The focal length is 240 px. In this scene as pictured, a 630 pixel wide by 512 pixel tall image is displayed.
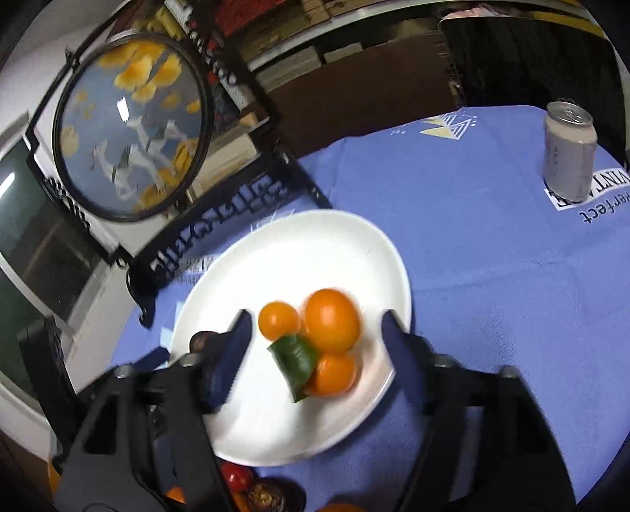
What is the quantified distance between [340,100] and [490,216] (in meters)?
0.858

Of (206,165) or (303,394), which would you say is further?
(206,165)

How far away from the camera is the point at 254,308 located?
0.811ft

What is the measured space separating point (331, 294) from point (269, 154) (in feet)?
0.847

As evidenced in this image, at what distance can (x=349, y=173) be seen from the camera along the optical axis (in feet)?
1.145

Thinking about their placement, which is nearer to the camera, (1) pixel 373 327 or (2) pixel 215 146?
(1) pixel 373 327

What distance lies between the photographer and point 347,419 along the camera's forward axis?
0.380 feet

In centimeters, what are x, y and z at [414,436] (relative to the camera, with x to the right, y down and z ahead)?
(6.3, 11.9, 11.0)

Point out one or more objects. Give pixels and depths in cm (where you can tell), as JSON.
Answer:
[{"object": "drink can", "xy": [569, 152]}, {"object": "leaf", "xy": [295, 358], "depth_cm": 12.8}, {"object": "blue tablecloth", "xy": [492, 256], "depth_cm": 16.3}, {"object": "plate", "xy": [276, 276], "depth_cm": 26.4}]

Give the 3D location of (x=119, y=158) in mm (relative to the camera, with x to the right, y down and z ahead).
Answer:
(-295, -138, 255)

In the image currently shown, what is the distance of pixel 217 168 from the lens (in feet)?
3.804

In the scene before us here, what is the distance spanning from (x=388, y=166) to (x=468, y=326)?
0.244 metres

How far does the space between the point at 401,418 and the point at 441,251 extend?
0.462 feet

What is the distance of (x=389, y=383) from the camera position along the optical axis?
4.51 inches

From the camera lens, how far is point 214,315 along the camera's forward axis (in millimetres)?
265

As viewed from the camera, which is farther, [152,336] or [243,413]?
[152,336]

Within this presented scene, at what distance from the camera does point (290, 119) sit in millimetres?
939

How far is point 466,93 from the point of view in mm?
594
